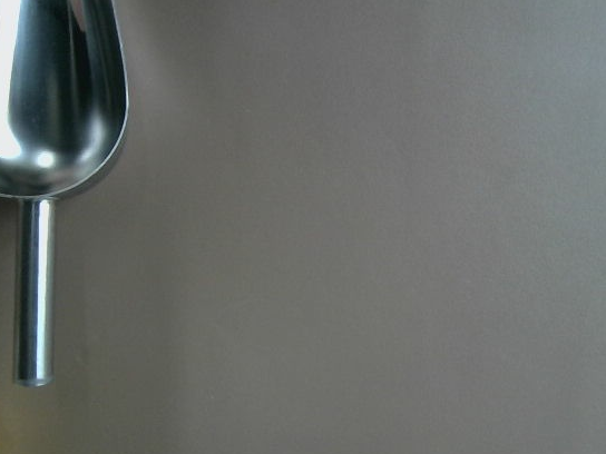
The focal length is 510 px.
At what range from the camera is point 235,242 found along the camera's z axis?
1.037 feet

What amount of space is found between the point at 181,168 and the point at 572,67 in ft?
0.816

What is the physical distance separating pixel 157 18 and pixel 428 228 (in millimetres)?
206

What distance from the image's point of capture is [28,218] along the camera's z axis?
0.861 ft

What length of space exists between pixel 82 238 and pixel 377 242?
0.586 ft

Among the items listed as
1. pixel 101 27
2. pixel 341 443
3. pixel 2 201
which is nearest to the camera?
pixel 101 27

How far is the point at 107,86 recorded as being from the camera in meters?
0.282

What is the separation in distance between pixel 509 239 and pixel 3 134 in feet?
0.990

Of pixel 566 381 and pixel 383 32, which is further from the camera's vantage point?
pixel 566 381

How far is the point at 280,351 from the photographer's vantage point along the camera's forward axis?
32.4 centimetres

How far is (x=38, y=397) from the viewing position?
0.317 m

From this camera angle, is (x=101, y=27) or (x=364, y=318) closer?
(x=101, y=27)

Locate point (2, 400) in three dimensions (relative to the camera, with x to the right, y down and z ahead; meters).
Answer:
(-0.184, 0.106, 0.316)

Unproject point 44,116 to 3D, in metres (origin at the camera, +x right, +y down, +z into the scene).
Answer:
(-0.143, -0.061, 0.285)

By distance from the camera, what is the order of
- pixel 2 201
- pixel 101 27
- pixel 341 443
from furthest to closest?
pixel 341 443 → pixel 2 201 → pixel 101 27

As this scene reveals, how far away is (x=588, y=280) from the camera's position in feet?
1.087

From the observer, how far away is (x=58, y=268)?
31.1 centimetres

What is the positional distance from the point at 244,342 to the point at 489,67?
8.96 inches

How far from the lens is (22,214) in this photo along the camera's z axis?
10.34 inches

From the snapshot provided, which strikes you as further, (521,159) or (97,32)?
(521,159)

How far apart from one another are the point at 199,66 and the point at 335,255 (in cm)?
14.0

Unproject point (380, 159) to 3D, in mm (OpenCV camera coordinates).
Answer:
(48, -41, 317)

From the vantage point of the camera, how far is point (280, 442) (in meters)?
0.329
